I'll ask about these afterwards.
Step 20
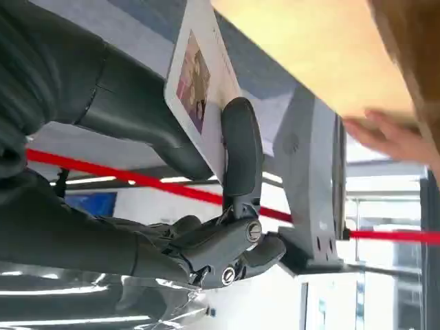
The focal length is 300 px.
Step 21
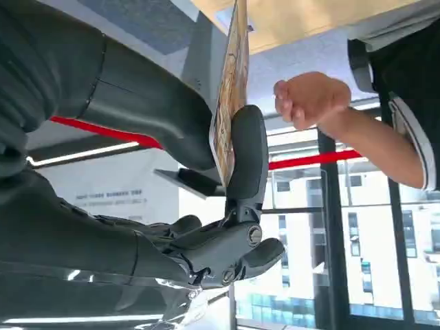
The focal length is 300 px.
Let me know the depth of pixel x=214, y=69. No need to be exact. Approximately 1.4 m
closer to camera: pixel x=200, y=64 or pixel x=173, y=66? Pixel x=200, y=64
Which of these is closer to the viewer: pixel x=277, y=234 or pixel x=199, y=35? Pixel x=199, y=35
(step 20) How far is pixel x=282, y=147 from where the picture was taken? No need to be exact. Approximately 1.4 m
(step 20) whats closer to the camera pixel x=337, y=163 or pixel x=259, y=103 Pixel x=337, y=163
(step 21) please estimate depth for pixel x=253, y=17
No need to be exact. Approximately 0.5 m
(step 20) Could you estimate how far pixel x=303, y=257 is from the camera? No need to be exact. Approximately 1.1 m
